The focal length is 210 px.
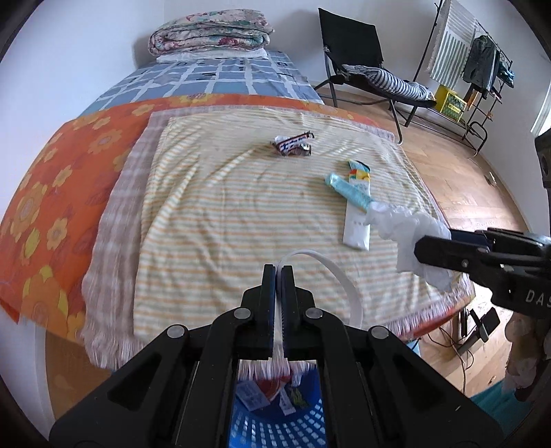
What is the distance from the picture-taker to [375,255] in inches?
11.05

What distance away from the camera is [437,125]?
181.5cm

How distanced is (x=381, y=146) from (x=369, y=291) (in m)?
0.385

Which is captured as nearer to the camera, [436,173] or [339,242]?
[339,242]

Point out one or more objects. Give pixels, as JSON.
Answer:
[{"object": "white plastic strip", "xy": [339, 275]}]

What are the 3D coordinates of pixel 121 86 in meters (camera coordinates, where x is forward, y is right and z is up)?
(0.676, -0.759, 0.640)

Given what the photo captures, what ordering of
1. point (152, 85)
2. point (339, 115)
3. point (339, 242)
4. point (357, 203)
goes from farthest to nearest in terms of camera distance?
point (152, 85) > point (339, 115) > point (357, 203) > point (339, 242)

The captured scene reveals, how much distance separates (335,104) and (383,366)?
1.323 m

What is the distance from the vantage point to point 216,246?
0.251 m

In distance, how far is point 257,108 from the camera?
0.453 meters

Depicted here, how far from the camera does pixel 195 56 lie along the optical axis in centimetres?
92.6

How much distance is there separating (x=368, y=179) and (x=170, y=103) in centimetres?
55.0

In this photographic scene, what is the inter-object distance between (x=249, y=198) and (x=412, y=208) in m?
0.319

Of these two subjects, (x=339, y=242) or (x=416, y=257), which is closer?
(x=416, y=257)

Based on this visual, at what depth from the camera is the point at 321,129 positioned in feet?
1.511

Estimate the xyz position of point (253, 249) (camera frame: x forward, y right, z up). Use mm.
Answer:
(258, -28, -39)

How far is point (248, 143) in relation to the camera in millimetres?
379

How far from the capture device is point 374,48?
114.6 centimetres
